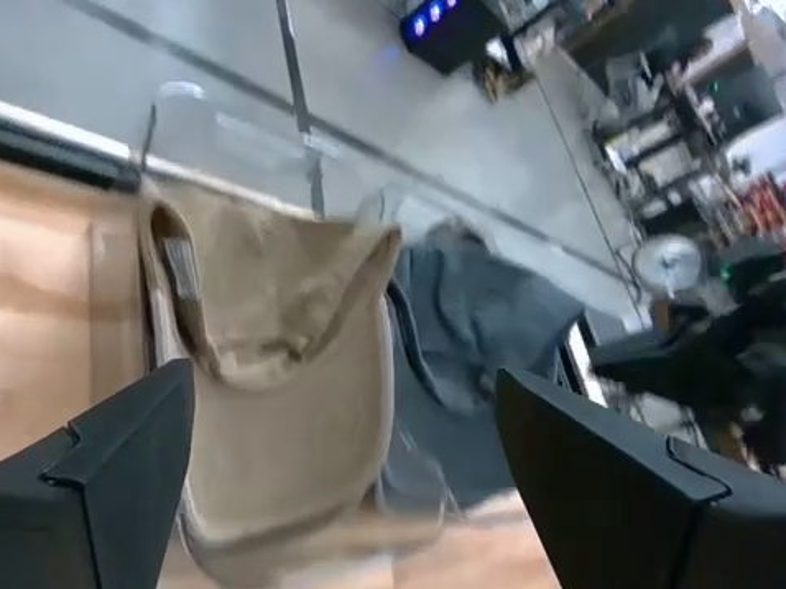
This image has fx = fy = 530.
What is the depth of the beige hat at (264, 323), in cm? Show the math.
Real size ≈ 23.1 cm
Edges: (257, 535), (269, 210)
Size in the image = sqrt((269 - 257)^2 + (535 - 210)^2) = 325 px
Distance from the camera = focal length * real size / size in the image = 530 * 23.1 / 325 = 37.7 cm
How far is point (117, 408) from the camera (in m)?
0.082
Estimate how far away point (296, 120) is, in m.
2.349
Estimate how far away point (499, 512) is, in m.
0.526
